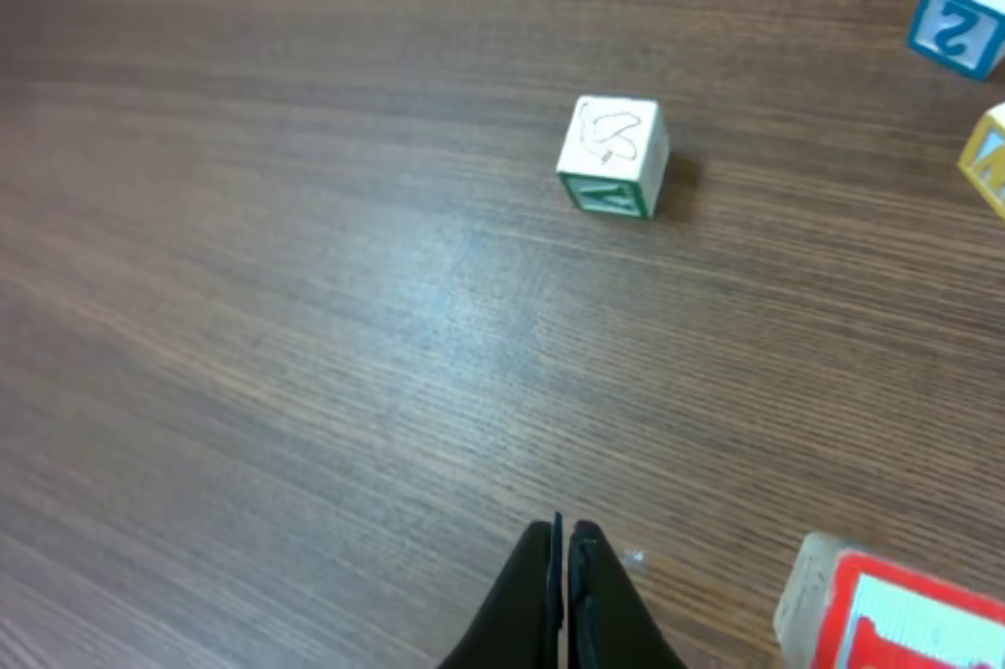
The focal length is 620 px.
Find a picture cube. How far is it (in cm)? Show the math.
Position in the image: (618, 144)
Opposite edges: (603, 211), (625, 99)
Size in the image = sqrt((625 - 603)**2 + (211 - 99)**2) = 114 px
Real size ~ 4.0 cm
Depth = focal length * real size / size in the image = 620 * 4.0 / 114 = 21.8 cm
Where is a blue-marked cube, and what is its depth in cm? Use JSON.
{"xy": [977, 16], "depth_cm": 19.2}
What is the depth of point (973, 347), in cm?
18.9
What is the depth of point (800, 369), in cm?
20.1
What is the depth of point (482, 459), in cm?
22.1
